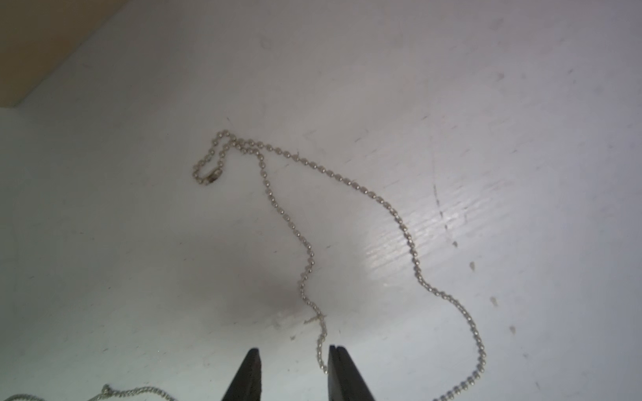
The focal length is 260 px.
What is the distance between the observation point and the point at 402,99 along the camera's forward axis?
0.105m

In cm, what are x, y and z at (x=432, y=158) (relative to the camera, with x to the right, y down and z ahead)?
(4.3, -1.5, 10.9)

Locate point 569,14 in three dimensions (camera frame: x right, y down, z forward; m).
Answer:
(0.086, -0.061, 0.103)

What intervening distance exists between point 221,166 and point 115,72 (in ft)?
0.173

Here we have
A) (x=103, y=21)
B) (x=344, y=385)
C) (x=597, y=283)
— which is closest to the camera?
(x=344, y=385)

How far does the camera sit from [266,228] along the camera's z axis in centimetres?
11.1

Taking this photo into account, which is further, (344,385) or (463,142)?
(463,142)

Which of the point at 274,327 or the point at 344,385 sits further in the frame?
the point at 274,327

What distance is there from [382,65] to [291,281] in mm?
89

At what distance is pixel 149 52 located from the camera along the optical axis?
9.8cm

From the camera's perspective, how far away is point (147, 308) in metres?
0.115

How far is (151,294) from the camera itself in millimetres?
114

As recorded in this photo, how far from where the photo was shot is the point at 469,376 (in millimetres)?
126

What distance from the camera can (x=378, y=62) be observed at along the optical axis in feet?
0.337

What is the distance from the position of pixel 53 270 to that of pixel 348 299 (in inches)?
5.35

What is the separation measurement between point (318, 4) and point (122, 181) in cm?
10.2

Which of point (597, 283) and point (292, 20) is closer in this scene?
point (292, 20)

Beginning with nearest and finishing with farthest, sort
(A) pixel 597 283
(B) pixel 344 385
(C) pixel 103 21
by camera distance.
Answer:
(B) pixel 344 385 < (C) pixel 103 21 < (A) pixel 597 283

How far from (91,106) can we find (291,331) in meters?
0.123

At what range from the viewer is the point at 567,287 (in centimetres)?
12.0

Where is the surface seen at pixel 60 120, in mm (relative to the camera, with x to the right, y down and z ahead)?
(-107, -31, 101)

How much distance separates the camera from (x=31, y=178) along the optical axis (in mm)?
104

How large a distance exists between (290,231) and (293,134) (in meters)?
0.037
